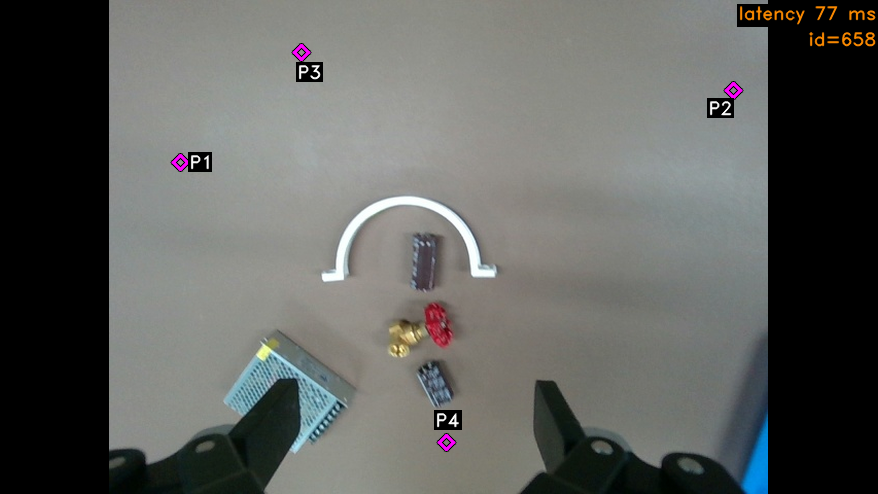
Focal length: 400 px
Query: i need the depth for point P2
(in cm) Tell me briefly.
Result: About 41.2 centimetres from the camera.
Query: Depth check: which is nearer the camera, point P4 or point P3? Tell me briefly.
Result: Closer: point P3
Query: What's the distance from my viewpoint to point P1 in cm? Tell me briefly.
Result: Around 47.1 centimetres.
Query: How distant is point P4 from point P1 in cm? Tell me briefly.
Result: 47.9 centimetres
